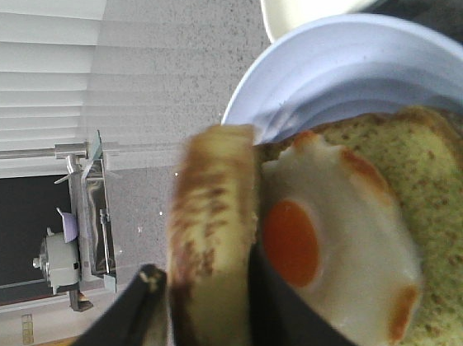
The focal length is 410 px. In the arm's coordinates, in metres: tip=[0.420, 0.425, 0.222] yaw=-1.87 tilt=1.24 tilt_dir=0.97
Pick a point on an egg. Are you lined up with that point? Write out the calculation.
Egg: at (330, 240)
Spot straight below the gripper: (373, 270)
Error right in the picture ≈ -0.021 m
Error up in the picture ≈ 0.006 m
Picture right, in the arm's axes = (cos(yaw), sin(yaw)) = (cos(-1.87), sin(-1.87)) = (-0.295, -0.956)
Picture up, in the arm's axes = (-sin(yaw), cos(yaw)) = (0.956, -0.295)
Move = error right · picture right + error up · picture up = -0.021 · (-0.295, -0.956) + 0.006 · (0.956, -0.295) = (0.012, 0.018) m
New position = tip + move = (0.420, 0.425) + (0.012, 0.018) = (0.432, 0.443) m
Length of the move = √(0.012² + 0.018²) = 0.022 m
Lined up (within 0.02 m)? 0.022 ≥ 0.02, so no
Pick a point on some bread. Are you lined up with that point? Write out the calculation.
Bread: at (212, 234)
Spot straight below the gripper: (373, 270)
Error right in the picture ≈ 0.009 m (as if seen from straight overhead; perspective puts the point's pixel left of the landing spot)
Error up in the picture ≈ 0.019 m
Picture right, in the arm's axes = (cos(yaw), sin(yaw)) = (cos(-1.87), sin(-1.87)) = (-0.295, -0.956)
Picture up, in the arm's axes = (-sin(yaw), cos(yaw)) = (0.956, -0.295)
Move = error right · picture right + error up · picture up = 0.009 · (-0.295, -0.956) + 0.019 · (0.956, -0.295) = (0.016, -0.014) m
New position = tip + move = (0.420, 0.425) + (0.016, -0.014) = (0.436, 0.411) m
Length of the move = √(0.016² + (-0.014)²) = 0.021 m
Lined up (within 0.02 m)? 0.021 ≥ 0.02, so no
